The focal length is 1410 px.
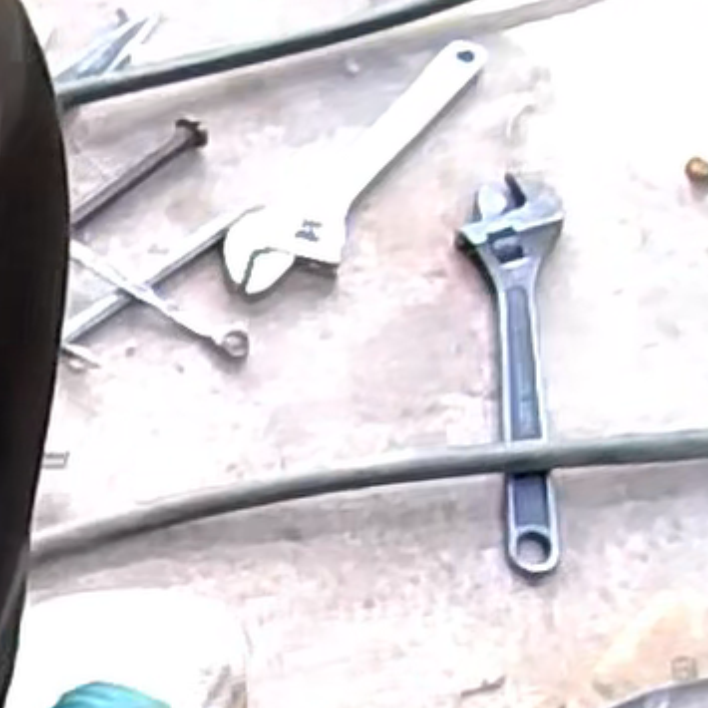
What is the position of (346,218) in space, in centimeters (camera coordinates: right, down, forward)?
(-0.5, -8.0, 83.5)

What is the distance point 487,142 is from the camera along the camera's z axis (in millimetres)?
881

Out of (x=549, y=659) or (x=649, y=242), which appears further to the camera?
(x=649, y=242)

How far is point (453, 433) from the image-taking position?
78.2 centimetres

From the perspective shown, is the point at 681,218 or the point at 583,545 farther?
the point at 681,218

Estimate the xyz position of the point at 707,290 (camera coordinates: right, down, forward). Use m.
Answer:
(0.202, -0.038, 0.851)

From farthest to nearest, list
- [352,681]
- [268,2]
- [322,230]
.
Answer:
[268,2] → [322,230] → [352,681]

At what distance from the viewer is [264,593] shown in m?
0.718

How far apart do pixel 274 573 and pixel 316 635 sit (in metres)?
0.037

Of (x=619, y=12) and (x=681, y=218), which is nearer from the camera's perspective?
(x=681, y=218)

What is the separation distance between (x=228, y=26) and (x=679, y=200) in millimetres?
299

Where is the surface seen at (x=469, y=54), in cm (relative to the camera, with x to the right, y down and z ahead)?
(7.4, -19.4, 92.3)

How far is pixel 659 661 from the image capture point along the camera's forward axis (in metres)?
0.637

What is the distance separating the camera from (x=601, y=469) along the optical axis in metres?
0.770

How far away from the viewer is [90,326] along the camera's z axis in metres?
0.774

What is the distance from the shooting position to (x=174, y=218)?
825 millimetres

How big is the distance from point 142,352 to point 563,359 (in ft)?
0.766

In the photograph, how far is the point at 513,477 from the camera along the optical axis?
0.755 metres

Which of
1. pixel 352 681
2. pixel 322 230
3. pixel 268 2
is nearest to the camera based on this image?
pixel 352 681

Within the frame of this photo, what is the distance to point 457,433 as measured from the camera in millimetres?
782

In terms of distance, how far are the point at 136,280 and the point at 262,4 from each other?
0.753ft

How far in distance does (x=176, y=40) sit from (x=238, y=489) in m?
0.317

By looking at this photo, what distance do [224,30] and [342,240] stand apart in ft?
0.577
